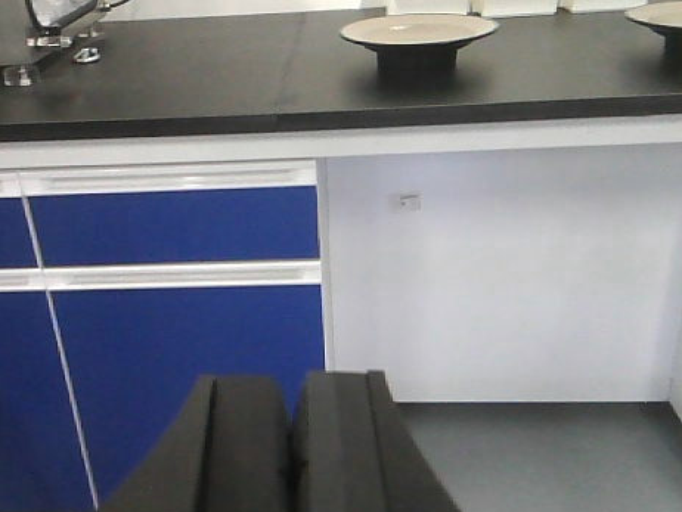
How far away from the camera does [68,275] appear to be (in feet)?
3.282

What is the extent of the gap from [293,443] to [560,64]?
1015mm

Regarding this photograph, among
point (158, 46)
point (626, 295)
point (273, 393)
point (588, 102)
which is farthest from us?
point (626, 295)

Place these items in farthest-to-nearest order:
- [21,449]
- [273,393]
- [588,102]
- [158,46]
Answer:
[158,46]
[21,449]
[588,102]
[273,393]

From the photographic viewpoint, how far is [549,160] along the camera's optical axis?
1.306 meters

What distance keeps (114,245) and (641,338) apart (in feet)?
3.380

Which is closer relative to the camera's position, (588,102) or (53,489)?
(588,102)

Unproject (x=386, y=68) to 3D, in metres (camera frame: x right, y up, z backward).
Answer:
(0.064, 0.268, -1.043)

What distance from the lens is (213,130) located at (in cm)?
89.2

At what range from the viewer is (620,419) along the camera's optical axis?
1.512 metres

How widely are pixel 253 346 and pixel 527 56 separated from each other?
575 mm

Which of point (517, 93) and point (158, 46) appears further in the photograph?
point (158, 46)

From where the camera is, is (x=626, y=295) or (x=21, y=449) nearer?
(x=21, y=449)

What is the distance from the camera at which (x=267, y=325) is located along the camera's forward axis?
40.99 inches

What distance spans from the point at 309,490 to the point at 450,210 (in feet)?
4.226

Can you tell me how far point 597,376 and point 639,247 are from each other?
29.1 cm

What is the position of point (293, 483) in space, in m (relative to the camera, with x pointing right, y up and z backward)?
(-0.006, -0.028, -0.090)

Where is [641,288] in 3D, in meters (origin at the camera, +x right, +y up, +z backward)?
(0.560, -0.060, -1.422)

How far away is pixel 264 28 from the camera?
136.9cm

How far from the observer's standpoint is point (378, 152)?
3.023 ft

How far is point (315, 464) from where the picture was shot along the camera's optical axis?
0.292ft

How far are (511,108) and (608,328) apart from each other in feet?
2.406

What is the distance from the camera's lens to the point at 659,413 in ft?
5.015
